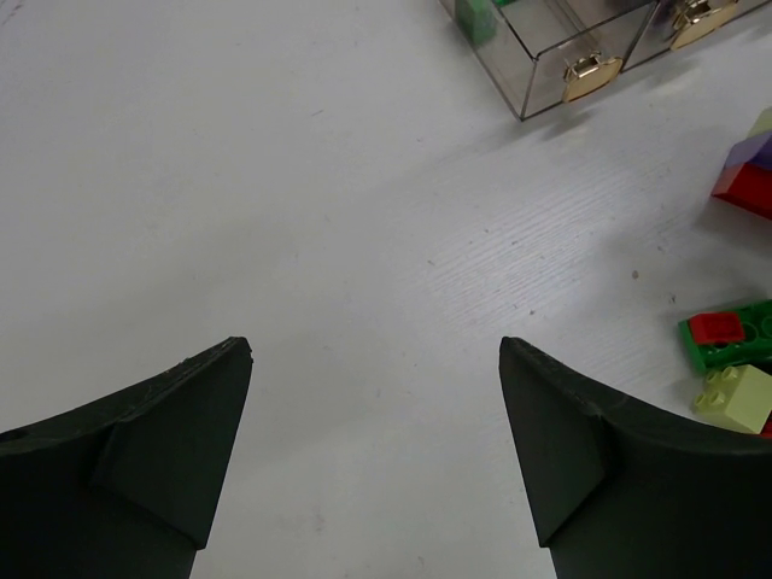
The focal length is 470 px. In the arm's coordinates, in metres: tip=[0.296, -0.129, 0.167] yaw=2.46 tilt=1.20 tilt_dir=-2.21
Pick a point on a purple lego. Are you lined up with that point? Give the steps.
Purple lego: pixel (754, 151)
Going straight down, the gripper lands at: (410, 395)
Offset right in the image: about 0.207 m
Offset up in the image: about 0.132 m
Image right, in the arm's axes = (cos(yaw), sin(yaw)) = (cos(2.46), sin(2.46)) = (-0.777, 0.630)
Image up, in the arm's axes = (-sin(yaw), cos(yaw)) = (-0.630, -0.777)
Move = offset right * image right + offset up * image up = 0.207 * (-0.777, 0.630) + 0.132 * (-0.630, -0.777) = (-0.244, 0.028) m
New position = tip + move = (0.296, -0.129) + (-0.244, 0.028) = (0.052, -0.101) m
Distance to move = sqrt((-0.244)^2 + 0.028^2) = 0.246 m
Lined up (within 0.02 m)? 0.246 >= 0.02, so no
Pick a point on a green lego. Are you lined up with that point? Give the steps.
Green lego: pixel (708, 356)
Going straight down, the gripper lands at: (410, 395)
Offset right in the image: about 0.176 m
Offset up in the image: about 0.018 m
Image right, in the arm's axes = (cos(yaw), sin(yaw)) = (cos(2.46), sin(2.46)) = (-0.777, 0.630)
Image up, in the arm's axes = (-sin(yaw), cos(yaw)) = (-0.630, -0.777)
Move = offset right * image right + offset up * image up = 0.176 * (-0.777, 0.630) + 0.018 * (-0.630, -0.777) = (-0.148, 0.097) m
New position = tip + move = (0.296, -0.129) + (-0.148, 0.097) = (0.148, -0.032) m
Distance to move = sqrt((-0.148)^2 + 0.097^2) = 0.177 m
Lined up (within 0.02 m)? 0.177 >= 0.02, so no
